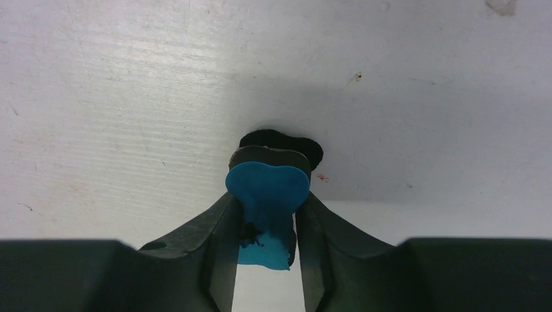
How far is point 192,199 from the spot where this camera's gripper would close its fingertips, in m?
0.044

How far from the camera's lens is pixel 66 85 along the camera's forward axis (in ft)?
0.393

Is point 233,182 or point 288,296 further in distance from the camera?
point 288,296

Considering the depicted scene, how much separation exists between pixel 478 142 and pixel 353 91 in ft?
0.216

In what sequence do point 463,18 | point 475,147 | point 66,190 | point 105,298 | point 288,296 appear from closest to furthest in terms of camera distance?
point 105,298 → point 463,18 → point 475,147 → point 66,190 → point 288,296

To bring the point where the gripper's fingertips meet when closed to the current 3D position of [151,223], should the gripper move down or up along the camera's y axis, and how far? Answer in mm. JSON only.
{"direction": "down", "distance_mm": 23}

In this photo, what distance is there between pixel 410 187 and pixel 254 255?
8.8cm

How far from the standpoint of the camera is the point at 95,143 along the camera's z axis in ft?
0.449

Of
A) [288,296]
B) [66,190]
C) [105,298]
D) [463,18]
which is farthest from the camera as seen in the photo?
[288,296]

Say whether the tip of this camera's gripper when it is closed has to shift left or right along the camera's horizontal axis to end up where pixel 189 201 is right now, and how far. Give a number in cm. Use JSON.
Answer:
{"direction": "left", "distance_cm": 4.4}

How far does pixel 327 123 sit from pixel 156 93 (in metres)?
0.076

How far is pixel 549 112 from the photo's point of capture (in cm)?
11.9

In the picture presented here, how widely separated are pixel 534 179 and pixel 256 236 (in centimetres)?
14.2

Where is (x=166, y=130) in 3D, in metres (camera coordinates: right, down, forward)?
(-0.050, -0.012, 0.131)

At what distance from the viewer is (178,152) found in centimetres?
13.8

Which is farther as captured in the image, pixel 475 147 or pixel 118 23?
pixel 475 147

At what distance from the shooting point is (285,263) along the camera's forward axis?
0.148 meters

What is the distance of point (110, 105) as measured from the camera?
0.409ft

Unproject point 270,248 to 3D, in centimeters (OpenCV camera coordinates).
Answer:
(-0.2, 4.7, 14.2)

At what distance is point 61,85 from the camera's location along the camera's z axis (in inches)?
4.72

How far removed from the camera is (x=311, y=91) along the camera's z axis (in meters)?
0.118

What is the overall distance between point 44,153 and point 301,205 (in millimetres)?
132

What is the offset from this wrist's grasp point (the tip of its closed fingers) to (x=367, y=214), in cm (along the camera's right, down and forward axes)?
(5.6, 1.5, 1.0)

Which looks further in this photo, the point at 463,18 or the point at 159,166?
the point at 159,166

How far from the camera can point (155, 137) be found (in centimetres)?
13.4

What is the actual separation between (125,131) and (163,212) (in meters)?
0.055

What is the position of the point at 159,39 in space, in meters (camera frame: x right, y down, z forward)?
(-0.044, -0.044, 0.108)
